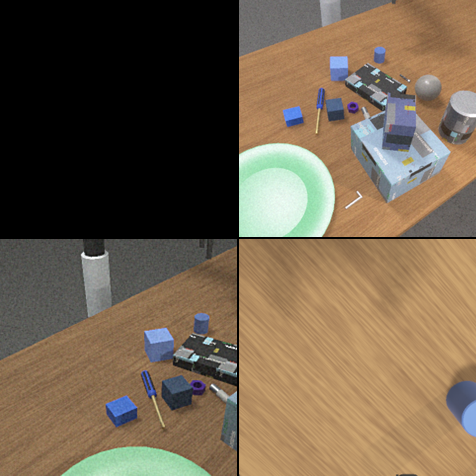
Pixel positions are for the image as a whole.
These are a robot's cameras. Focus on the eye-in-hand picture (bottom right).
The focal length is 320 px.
Question: Camera distance of the cylinder at (475,408) (cm)?
Answer: 24.3 cm.

Question: Judging from the image, how far is the spot at (249,359) from the cylinder at (475,408) (cm)?
Answer: 18.0 cm.

Question: From where this photo was taken, how far away is the spot at (466,360) (cm)?
Answer: 27.2 cm.

Question: How far away from the viewer does the spot at (444,363) sit (cm)?
Answer: 27.1 cm.

